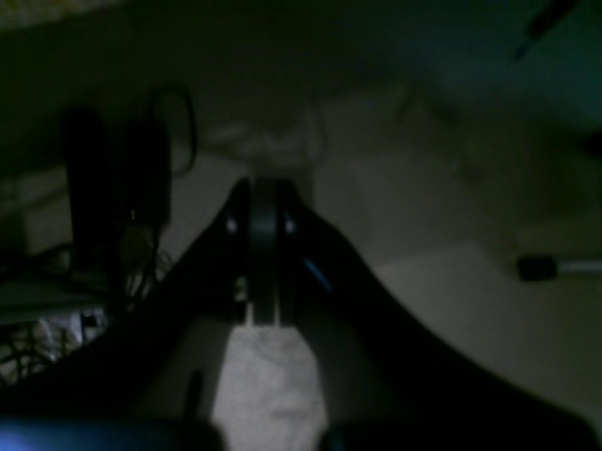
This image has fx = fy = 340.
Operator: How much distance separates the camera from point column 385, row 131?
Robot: About 19.9 cm.
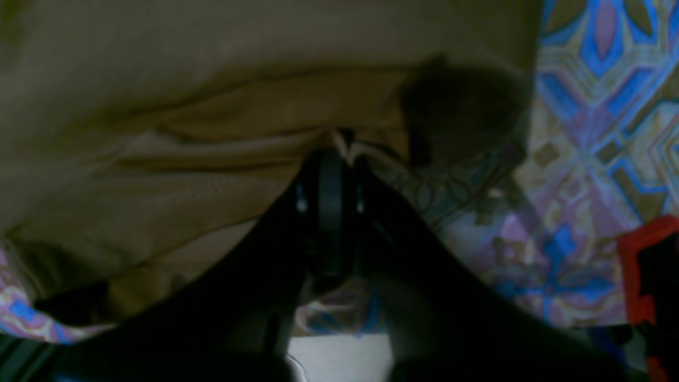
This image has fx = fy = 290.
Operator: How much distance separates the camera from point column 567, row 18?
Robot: About 9.3 cm.
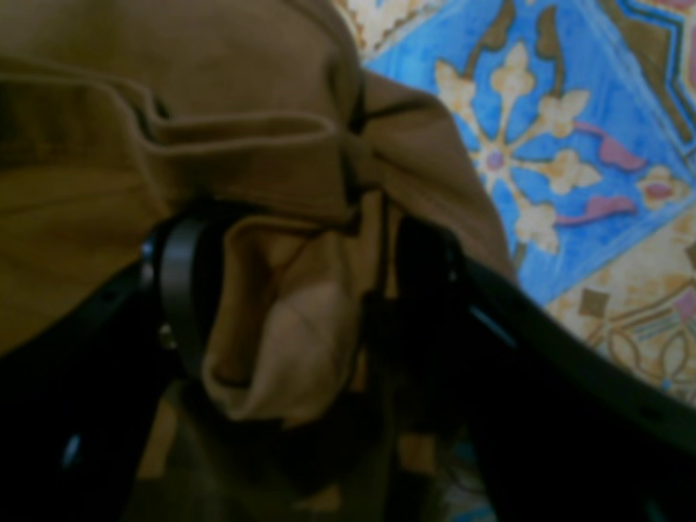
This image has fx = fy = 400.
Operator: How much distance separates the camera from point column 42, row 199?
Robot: About 10.1 cm.
